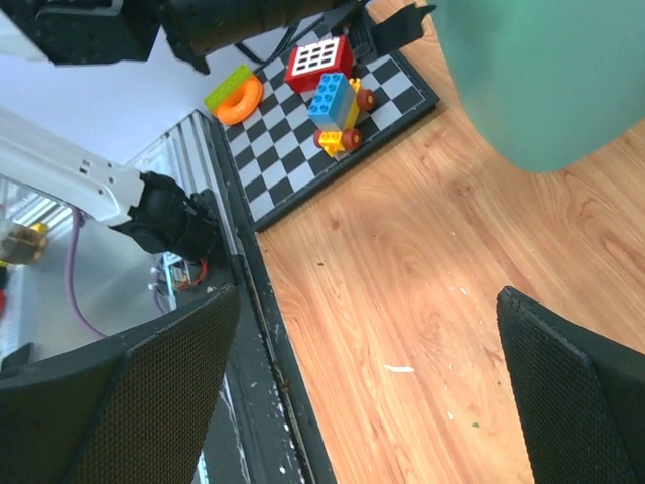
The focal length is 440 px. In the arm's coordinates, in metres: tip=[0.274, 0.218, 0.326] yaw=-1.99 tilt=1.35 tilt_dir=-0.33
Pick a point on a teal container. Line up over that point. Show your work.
Teal container: at (561, 65)
Going straight down, the gripper lands at: (499, 399)
Error right in the image ≈ 0.101 m
Error up in the image ≈ 0.244 m
Image right, in the arm's axes = (cos(yaw), sin(yaw)) = (cos(-1.99), sin(-1.99)) = (-0.407, -0.913)
Image up, in the arm's axes = (-sin(yaw), cos(yaw)) = (0.913, -0.407)
Move = error right · image right + error up · image up = 0.101 · (-0.407, -0.913) + 0.244 · (0.913, -0.407) = (0.182, -0.192) m
Goal = tip + move = (0.274, 0.218) + (0.182, -0.192) = (0.456, 0.026) m
Distance to move = √(0.182² + (-0.192)²) = 0.265 m
Lined up before moving (within 0.02 m)? 0.265 ≥ 0.02, so no
